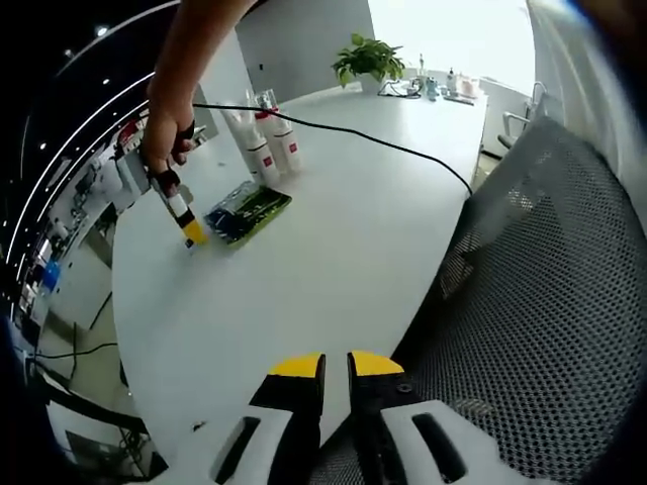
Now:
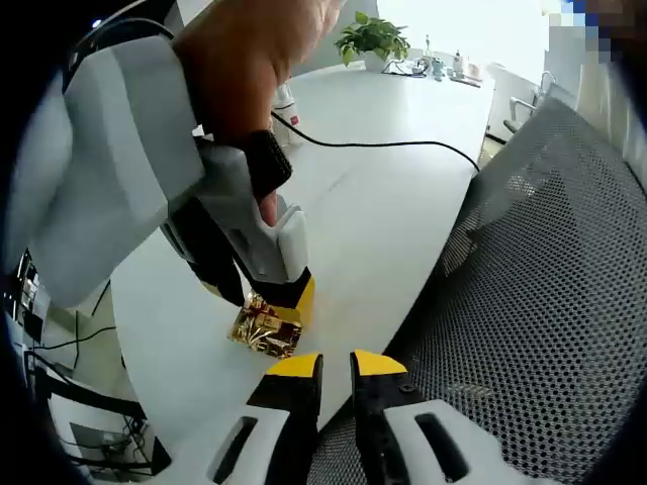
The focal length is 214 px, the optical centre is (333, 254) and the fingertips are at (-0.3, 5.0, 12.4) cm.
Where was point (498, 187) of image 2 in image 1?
[491, 208]
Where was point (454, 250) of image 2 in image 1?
[451, 273]
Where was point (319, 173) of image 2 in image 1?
[318, 200]
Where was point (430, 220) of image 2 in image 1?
[427, 239]
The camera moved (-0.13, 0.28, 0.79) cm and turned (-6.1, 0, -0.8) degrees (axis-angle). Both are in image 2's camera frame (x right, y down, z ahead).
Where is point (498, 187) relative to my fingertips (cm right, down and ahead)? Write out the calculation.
In image 1: (491, 208)
Lens distortion: too large to triangulate
Depth by eye ≈ 17.4 cm
Right of the camera ≈ 18.2 cm
Down from the camera ≈ -7.4 cm
Offset = (right, down, depth) - fingertips = (18.2, -7.4, 17.4) - (-0.3, 5.0, 12.4) = (18.5, -12.4, 5.0) cm
If I closed now, would that point be between the fingertips? no
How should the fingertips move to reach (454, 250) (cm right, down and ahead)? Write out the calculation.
In image 1: (451, 273)
Lens distortion: too large to triangulate
Depth by eye ≈ 19.0 cm
Right of the camera ≈ 12.2 cm
Down from the camera ≈ -0.5 cm
Offset = (right, down, depth) - fingertips = (12.2, -0.5, 19.0) - (-0.3, 5.0, 12.4) = (12.5, -5.5, 6.6) cm
If I closed now, would that point be between the fingertips? no
